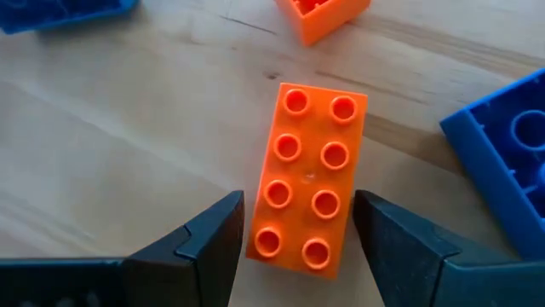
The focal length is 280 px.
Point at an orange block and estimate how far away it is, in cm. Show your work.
Position in the image: (308, 180)
Edges: (290, 269), (326, 88)
Apparent size = sqrt((326 - 290)^2 + (269 - 88)^2) = 185 px
True size: about 6.1 cm
Distance = focal length * true size / apparent size = 280 * 6.1 / 185 = 9.2 cm
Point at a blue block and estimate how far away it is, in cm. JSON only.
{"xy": [502, 171], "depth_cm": 8.1}
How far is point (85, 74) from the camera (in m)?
0.135
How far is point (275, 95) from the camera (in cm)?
12.1
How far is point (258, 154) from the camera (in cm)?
11.9
